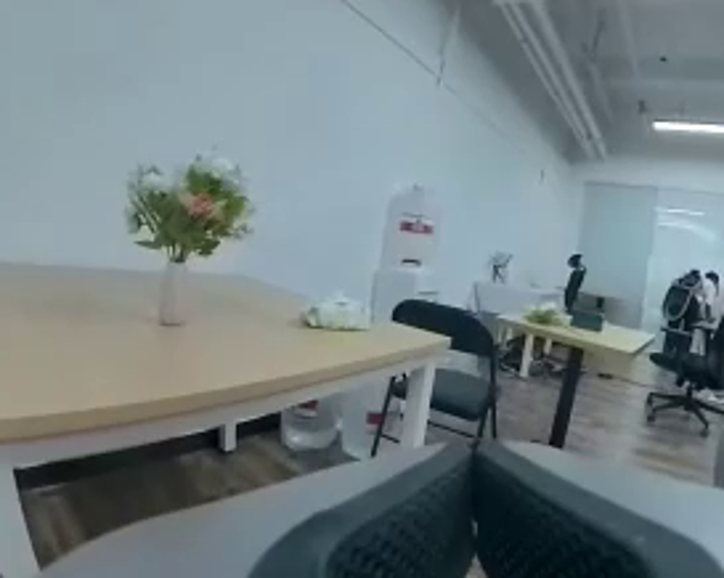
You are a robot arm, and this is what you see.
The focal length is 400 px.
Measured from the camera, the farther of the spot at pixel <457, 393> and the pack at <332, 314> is the spot at pixel <457, 393>.
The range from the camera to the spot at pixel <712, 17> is 2.28 m.
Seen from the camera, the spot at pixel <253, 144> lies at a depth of 1.60 m.
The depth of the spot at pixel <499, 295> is 3.19 m.
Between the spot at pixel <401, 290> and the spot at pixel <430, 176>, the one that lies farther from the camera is the spot at pixel <430, 176>.
